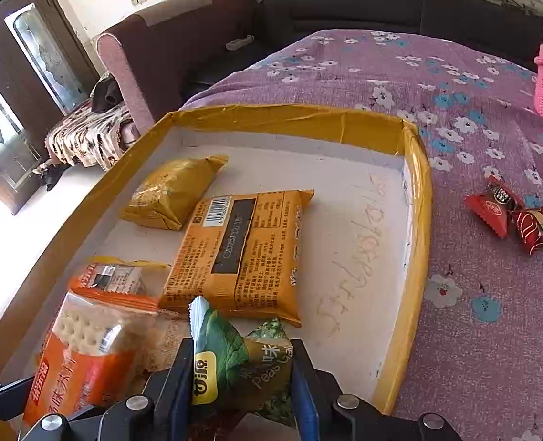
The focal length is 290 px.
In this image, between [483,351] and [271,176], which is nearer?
[483,351]

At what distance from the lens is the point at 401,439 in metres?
0.056

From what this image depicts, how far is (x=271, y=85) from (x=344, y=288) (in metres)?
0.274

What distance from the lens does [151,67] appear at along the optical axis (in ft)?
3.560

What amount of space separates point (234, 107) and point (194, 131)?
0.167 ft

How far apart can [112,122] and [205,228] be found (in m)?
1.675

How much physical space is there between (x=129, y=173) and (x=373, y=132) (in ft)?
0.670

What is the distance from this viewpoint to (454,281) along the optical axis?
0.483 ft

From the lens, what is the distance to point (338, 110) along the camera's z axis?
21.2 centimetres

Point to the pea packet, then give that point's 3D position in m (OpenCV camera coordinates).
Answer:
(237, 364), at (-0.011, 0.047, 0.088)

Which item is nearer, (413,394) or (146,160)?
(413,394)

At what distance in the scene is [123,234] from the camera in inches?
8.53

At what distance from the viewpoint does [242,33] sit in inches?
55.73

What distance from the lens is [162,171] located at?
0.216 m

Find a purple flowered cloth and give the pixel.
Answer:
[490,364]

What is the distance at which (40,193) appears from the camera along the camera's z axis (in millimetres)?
2162

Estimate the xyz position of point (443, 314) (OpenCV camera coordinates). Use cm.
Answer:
(9.6, 4.7, 13.6)

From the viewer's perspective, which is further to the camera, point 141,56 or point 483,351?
point 141,56

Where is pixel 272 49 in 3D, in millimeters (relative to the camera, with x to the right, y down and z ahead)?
(27, -912, 1365)
